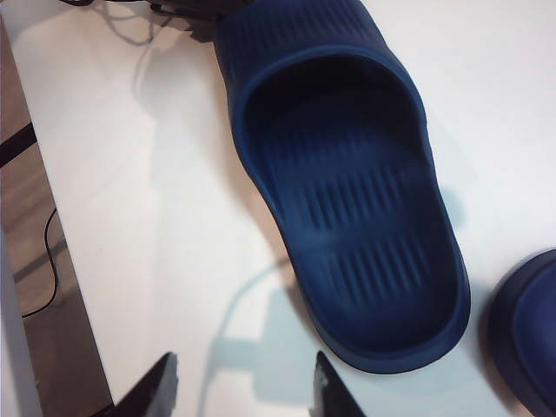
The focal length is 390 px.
Between the spot at (x=448, y=94) and the spot at (x=106, y=27), the one more in the foreground is the spot at (x=448, y=94).
The distance from the camera to the spot at (x=248, y=393) is 9 inches.
As far as I can tell, the spot at (x=437, y=108) is 10 inches from the camera.
Between the spot at (x=426, y=340) and the spot at (x=437, y=108), the distance is 6 inches.
The distance of the spot at (x=499, y=72) from the spot at (x=248, y=393) is about 10 inches.
From the viewpoint of this photo, the spot at (x=35, y=297) is 46 inches away.
Between the spot at (x=426, y=340) and the spot at (x=499, y=72), the one that lies farther from the camera is the spot at (x=499, y=72).
The 3D distance between the spot at (x=106, y=27) and the spot at (x=35, y=297) comes to 43 inches.
